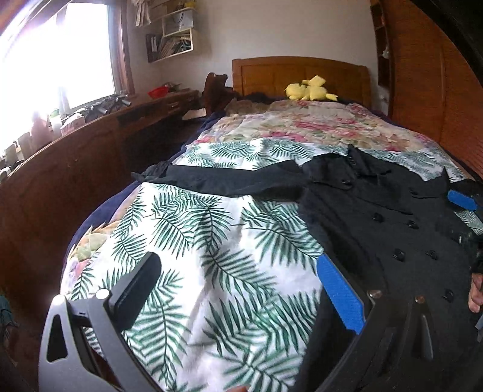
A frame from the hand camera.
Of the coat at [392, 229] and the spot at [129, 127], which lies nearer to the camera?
coat at [392, 229]
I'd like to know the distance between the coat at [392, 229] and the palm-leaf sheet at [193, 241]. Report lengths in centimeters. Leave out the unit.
35.6
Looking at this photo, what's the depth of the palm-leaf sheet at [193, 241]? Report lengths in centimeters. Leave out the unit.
28.2
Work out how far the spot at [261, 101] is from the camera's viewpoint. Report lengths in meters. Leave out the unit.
1.485
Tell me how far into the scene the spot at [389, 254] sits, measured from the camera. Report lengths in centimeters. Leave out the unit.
20.4
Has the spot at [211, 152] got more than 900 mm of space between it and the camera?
no
